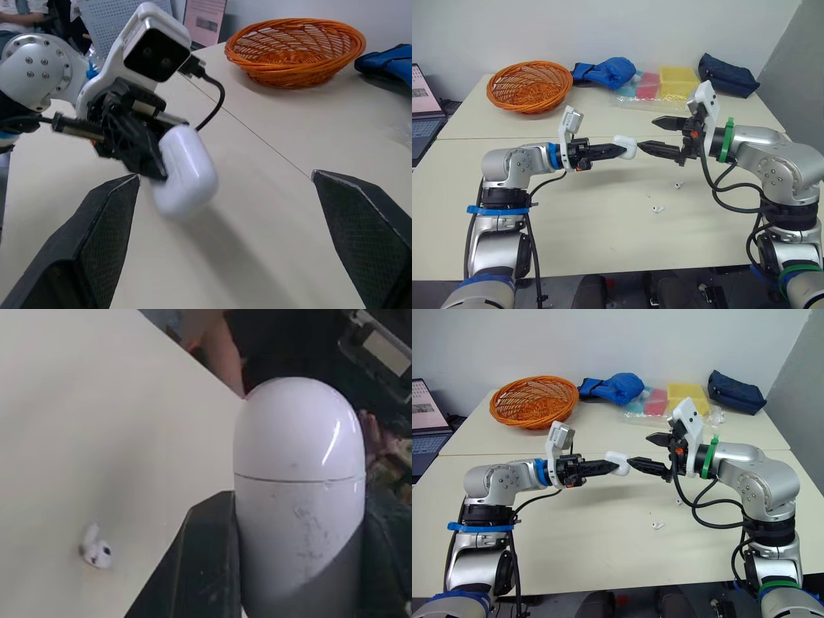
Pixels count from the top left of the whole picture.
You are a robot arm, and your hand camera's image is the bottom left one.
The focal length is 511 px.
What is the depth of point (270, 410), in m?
0.08
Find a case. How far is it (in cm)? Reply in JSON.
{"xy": [298, 503], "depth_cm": 7.6}
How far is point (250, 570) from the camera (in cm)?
7.9
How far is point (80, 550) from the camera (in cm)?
25.8
